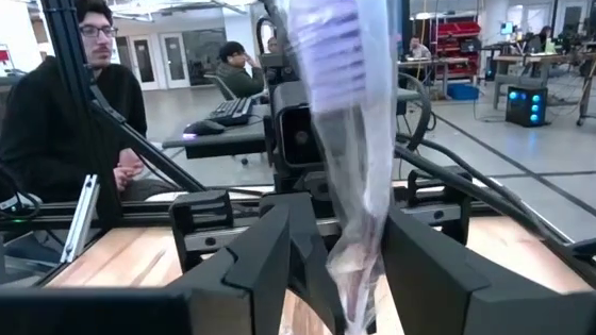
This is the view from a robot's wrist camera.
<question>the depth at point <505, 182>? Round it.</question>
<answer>9 ft</answer>
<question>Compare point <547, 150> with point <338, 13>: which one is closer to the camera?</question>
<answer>point <338, 13></answer>
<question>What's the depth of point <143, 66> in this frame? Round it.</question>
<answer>16 ft</answer>
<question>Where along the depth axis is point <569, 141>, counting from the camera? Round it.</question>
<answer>12 ft</answer>
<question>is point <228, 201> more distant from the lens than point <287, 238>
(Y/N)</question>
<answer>Y</answer>
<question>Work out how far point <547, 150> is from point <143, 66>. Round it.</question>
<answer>17 ft</answer>
